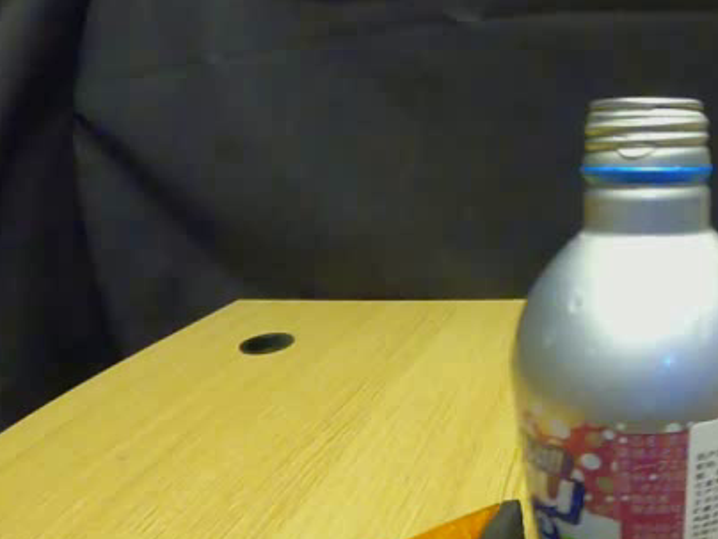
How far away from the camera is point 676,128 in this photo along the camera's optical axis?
90mm

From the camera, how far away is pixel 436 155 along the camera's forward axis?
52.7cm

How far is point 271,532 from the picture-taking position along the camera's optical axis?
0.249 metres

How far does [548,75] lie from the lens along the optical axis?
455mm

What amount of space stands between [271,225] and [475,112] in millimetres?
264

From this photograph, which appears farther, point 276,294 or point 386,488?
point 276,294

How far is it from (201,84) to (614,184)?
61.7 cm

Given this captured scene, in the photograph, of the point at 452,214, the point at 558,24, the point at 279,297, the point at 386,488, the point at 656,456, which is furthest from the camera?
the point at 279,297

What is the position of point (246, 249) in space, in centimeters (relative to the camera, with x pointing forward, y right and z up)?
(65.8, -13.5, 2.4)

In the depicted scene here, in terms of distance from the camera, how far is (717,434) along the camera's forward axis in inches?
3.28

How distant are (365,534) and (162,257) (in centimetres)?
56.2

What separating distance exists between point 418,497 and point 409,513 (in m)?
0.014

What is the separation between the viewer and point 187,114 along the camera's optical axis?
63.8 centimetres

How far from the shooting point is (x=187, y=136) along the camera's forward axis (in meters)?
0.645

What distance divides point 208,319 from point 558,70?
463mm

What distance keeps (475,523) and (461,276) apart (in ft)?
1.432

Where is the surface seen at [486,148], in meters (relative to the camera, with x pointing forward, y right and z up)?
(0.503, 0.112, 0.125)

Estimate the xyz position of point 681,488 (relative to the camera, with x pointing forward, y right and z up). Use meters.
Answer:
(0.087, 0.056, -0.048)

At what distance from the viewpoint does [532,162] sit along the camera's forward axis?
488 millimetres

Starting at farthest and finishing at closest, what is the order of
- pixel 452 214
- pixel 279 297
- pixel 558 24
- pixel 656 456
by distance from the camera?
1. pixel 279 297
2. pixel 452 214
3. pixel 558 24
4. pixel 656 456

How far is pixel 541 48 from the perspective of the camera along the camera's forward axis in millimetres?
450

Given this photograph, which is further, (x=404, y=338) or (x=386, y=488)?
(x=404, y=338)

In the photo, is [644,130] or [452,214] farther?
[452,214]
